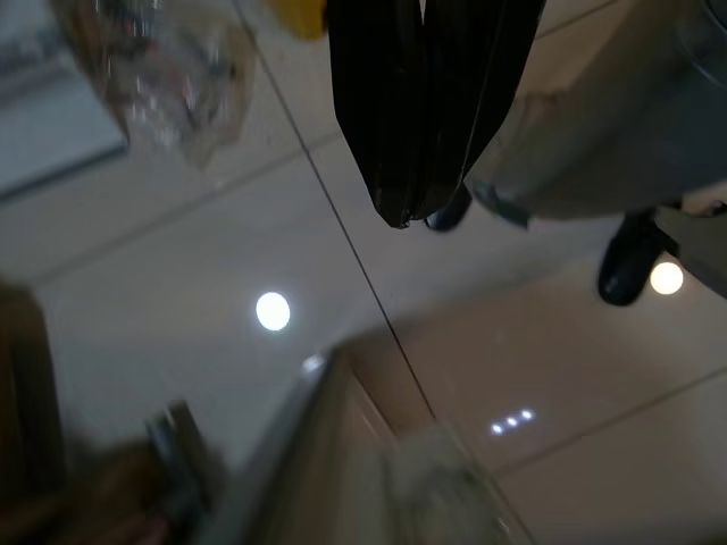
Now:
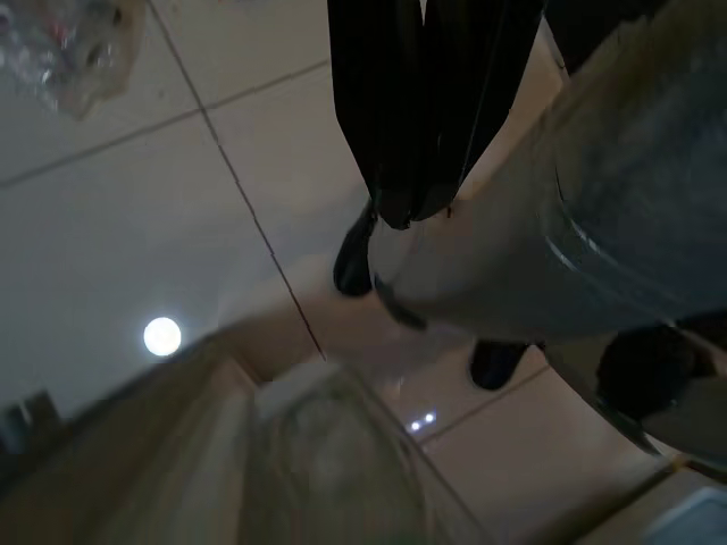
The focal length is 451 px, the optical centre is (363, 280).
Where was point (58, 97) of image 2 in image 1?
[185, 152]
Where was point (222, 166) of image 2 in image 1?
[323, 202]
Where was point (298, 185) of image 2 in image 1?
hidden
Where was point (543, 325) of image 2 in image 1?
moved
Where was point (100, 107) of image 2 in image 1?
[219, 156]
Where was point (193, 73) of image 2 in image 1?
[297, 116]
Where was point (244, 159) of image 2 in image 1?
[343, 194]
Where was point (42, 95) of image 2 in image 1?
[173, 153]
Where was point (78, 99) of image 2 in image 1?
[201, 151]
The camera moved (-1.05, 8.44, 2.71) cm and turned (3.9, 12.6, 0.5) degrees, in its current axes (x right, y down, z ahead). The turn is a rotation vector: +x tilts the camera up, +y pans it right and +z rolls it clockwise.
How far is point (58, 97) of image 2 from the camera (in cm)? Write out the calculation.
In image 1: (185, 152)
Lens distortion: small
With the camera's turn undone = (185, 152) rotated by (-3.9, -12.6, -0.5) degrees = (61, 173)
Shift in y = 173 − 97 = 76 px
Pixels from centre = 173 − 280 = -107 px
Depth = (focal length × move down − pixels from centre × move ahead) ÷ shift = (451 × 8.44 − (-107) × 2.71) ÷ 76 = (3806.44 − (-289.97)) ÷ 76 = 4096.41 ÷ 76 = 53.9 cm
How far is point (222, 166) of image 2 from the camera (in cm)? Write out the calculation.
In image 1: (323, 202)
Lens distortion: small
With the camera's turn undone = (323, 202) rotated by (-3.9, -12.6, -0.5) degrees = (220, 231)
Shift in y = 231 − 166 = 65 px
Pixels from centre = 231 − 280 = -49 px
Depth = (focal length × move down − pixels from centre × move ahead) ÷ shift = (451 × 8.44 − (-49) × 2.71) ÷ 65 = (3806.44 − (-132.79)) ÷ 65 = 3939.23 ÷ 65 = 60.6 cm
